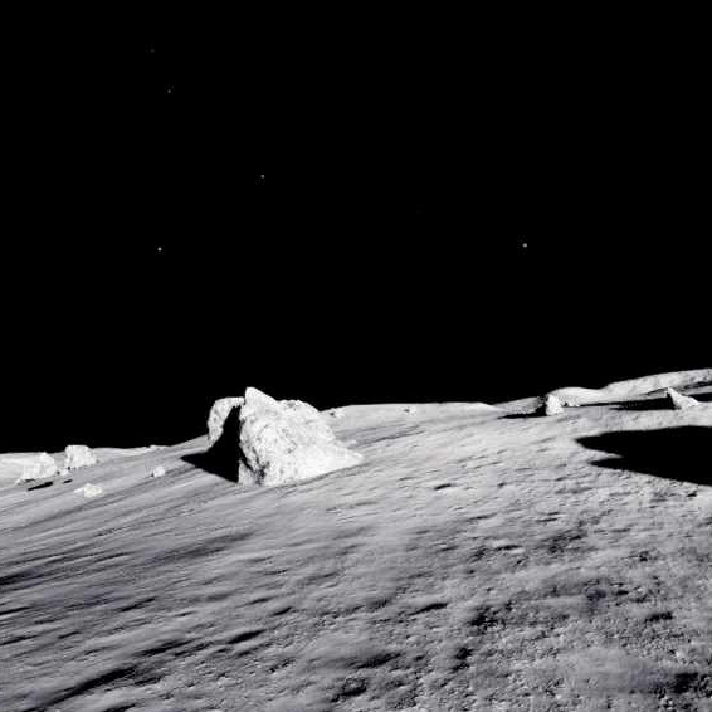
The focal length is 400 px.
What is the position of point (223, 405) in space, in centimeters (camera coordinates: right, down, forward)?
(-1336, 526, 4087)

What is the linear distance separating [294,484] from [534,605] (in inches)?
782

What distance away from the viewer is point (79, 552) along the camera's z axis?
17.5 meters

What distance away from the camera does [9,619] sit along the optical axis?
10.2 metres

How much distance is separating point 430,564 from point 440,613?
3.08 meters

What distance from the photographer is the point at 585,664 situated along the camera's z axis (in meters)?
5.75

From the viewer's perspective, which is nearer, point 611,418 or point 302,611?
point 302,611

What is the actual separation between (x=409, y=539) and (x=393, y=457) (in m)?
16.4

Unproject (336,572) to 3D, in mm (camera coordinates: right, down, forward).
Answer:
(-526, 6005, 10861)

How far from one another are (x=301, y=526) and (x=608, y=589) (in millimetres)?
11291

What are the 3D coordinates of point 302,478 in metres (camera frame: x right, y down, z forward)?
(-3.65, 8.60, 27.54)

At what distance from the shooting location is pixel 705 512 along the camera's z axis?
14.0 m

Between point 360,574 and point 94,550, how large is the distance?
13527mm

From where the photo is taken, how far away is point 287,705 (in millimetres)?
5384

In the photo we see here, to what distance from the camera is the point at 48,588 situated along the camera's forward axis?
12.6m

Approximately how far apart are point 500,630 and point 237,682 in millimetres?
4514

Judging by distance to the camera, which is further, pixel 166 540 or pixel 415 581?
pixel 166 540

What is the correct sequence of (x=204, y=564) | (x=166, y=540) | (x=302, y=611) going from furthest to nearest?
(x=166, y=540)
(x=204, y=564)
(x=302, y=611)

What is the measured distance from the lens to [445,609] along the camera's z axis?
26.6 feet

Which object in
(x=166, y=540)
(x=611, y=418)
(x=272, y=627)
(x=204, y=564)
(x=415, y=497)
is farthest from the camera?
(x=611, y=418)

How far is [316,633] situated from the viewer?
24.6ft

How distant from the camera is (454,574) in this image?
33.1ft

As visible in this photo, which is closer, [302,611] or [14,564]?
[302,611]
